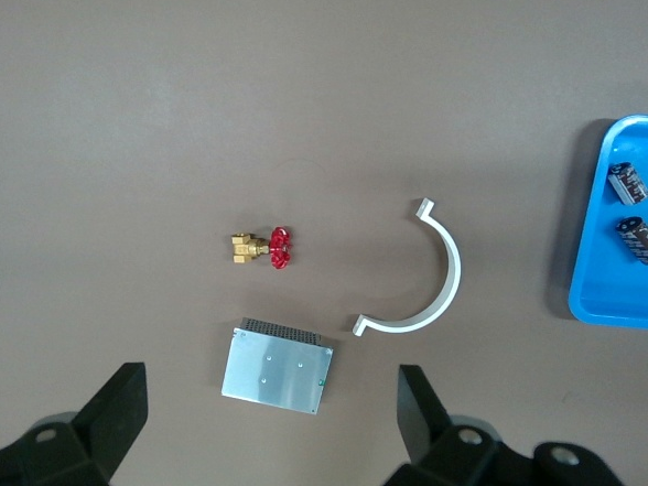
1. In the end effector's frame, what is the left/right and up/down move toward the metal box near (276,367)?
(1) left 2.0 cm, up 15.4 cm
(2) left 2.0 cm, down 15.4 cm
(2)
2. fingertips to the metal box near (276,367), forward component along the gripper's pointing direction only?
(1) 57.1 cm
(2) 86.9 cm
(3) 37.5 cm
(3)
